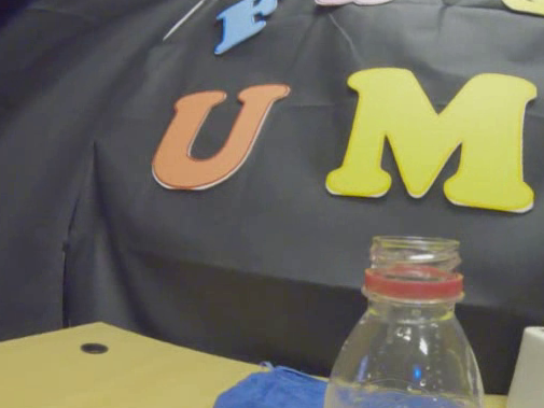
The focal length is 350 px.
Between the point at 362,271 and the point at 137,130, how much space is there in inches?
34.02

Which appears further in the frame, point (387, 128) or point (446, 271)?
point (387, 128)

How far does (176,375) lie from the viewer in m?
0.50

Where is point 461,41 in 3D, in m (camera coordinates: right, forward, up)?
(0.352, 0.610, 0.439)

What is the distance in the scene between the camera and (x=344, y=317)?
0.54 m

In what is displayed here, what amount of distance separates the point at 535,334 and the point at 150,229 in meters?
0.83

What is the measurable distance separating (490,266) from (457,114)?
1.058 feet

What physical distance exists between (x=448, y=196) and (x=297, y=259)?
0.29 meters

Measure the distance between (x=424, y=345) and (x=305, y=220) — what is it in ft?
1.76

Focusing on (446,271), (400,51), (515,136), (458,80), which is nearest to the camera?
(446,271)

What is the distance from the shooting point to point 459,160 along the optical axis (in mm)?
526

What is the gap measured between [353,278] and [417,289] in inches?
18.67

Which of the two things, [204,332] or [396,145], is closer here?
[396,145]

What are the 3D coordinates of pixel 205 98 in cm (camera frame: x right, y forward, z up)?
(-20.7, 90.8, 33.1)

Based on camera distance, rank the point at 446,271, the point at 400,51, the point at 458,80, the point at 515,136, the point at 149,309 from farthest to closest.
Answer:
the point at 149,309
the point at 400,51
the point at 458,80
the point at 515,136
the point at 446,271

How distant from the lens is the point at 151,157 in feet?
3.01

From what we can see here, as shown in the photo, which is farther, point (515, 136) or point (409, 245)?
point (515, 136)

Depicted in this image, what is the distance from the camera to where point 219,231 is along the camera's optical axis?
2.330 ft

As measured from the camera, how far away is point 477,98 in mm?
543

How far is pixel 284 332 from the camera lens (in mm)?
583

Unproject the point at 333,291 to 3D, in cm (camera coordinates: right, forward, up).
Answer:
(10.1, 55.4, -16.5)

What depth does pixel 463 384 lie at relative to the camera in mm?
79

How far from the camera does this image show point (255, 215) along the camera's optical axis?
679mm
